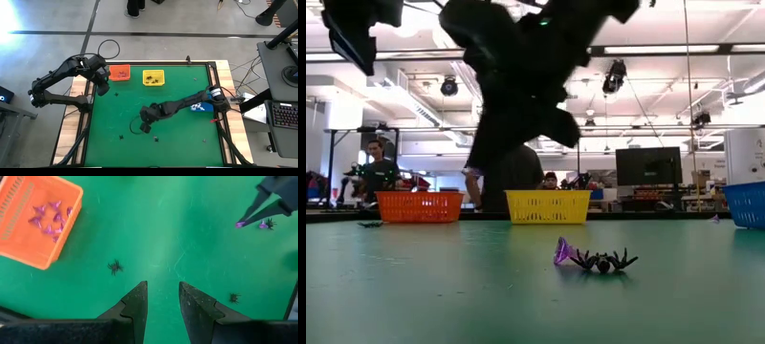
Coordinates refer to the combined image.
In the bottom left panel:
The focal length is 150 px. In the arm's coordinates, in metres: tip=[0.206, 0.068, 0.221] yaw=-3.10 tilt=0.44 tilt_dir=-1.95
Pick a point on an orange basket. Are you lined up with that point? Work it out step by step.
Orange basket: pixel (44, 255)
Spot straight below the gripper: (136, 276)
Error right in the image ≈ -0.179 m
Error up in the image ≈ 0.043 m
Image right, in the arm's axes = (cos(yaw), sin(yaw)) = (cos(-3.10), sin(-3.10)) = (-0.999, -0.042)
Image up, in the arm's axes = (-sin(yaw), cos(yaw)) = (0.042, -0.999)
Move = error right * image right + error up * image up = -0.179 * (-0.999, -0.042) + 0.043 * (0.042, -0.999) = (0.181, -0.035) m
Goal = tip + move = (0.206, 0.068) + (0.181, -0.035) = (0.387, 0.033) m
Length of the move = sqrt(0.181^2 + (-0.035)^2) = 0.184 m
Lined up (within 0.02 m)? 0.184 >= 0.02, so no
